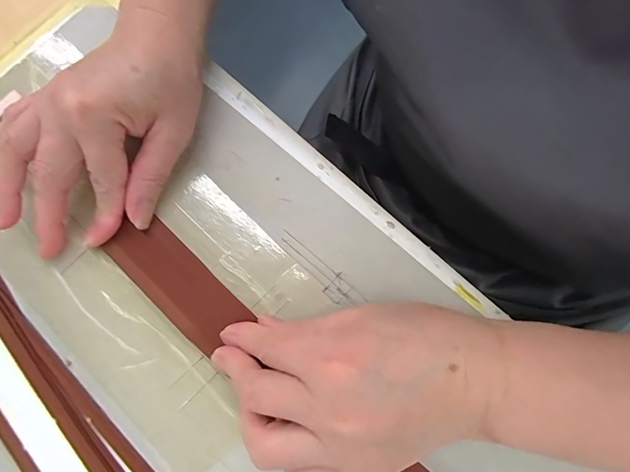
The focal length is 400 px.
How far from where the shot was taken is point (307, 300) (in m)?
0.241

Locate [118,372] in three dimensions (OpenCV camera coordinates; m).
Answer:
(-0.115, 0.080, 0.230)

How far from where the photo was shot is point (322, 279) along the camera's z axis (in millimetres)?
243

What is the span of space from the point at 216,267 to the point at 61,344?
0.333 feet

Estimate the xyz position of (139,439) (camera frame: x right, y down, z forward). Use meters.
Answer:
(-0.099, 0.115, 0.223)

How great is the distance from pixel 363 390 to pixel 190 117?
0.182 metres

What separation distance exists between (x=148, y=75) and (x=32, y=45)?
0.445ft

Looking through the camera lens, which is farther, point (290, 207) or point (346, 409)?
point (290, 207)

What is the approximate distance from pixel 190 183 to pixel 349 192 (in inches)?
4.05

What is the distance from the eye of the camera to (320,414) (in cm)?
17.2

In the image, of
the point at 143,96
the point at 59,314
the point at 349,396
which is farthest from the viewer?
the point at 59,314

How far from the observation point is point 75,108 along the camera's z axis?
0.659 ft

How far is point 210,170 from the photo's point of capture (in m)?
0.261

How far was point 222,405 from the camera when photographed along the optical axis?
0.749 ft

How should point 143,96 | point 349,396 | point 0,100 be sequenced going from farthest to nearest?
point 0,100, point 143,96, point 349,396

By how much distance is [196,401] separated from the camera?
0.749 feet

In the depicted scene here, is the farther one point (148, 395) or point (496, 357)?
point (148, 395)

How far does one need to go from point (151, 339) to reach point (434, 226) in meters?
0.249

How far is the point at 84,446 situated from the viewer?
0.707 feet

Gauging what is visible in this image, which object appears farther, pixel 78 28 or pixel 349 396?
pixel 78 28

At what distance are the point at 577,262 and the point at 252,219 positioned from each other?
0.196 m

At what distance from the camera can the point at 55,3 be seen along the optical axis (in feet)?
0.935

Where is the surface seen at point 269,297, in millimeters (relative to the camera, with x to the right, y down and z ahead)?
(-28, 38, 242)
